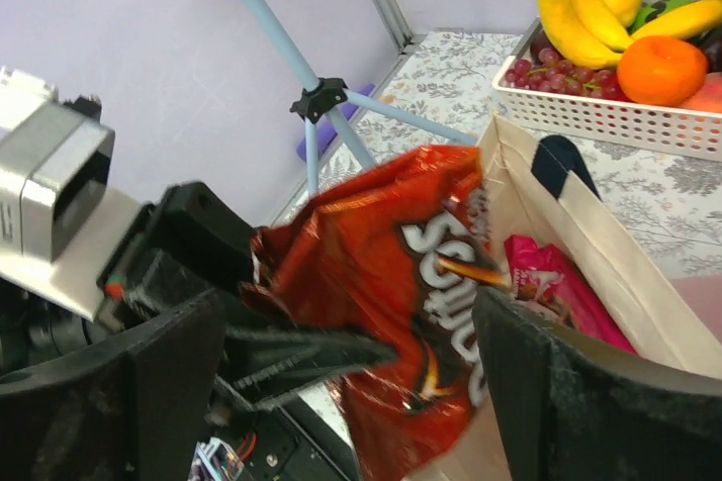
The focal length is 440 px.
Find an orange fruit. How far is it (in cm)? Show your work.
Pixel: (663, 64)
Endpoints: (657, 104), (666, 36)
Size in pixels = sqrt((666 - 657)^2 + (104 - 36)^2) = 69 px
Actual size: about 7.6 cm
Depth = focal length * actual size / size in pixels = 440 * 7.6 / 69 = 48.5 cm
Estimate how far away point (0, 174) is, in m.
0.134
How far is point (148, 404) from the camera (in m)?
0.094
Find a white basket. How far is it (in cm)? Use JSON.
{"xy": [688, 132], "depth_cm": 48.0}
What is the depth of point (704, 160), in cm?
50.2
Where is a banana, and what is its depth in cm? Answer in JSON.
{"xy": [592, 18], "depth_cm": 53.3}
